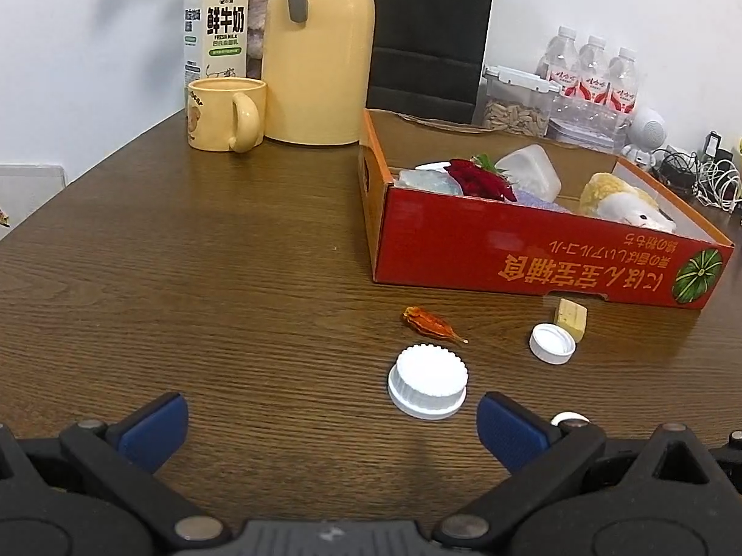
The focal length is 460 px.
Could a parallel gripper set to 3.2 in close around the white cap seen at (429, 378)? Reply YES or NO. Answer: YES.
Between the red cardboard box seen at (422, 238) and the yellow-and-white plush toy seen at (608, 197), how far is it? No need to be exact. Answer: Looks like 8 in.
Estimate the camera's range to the red cardboard box. No need to be exact. Answer: Somewhere near 11 in.
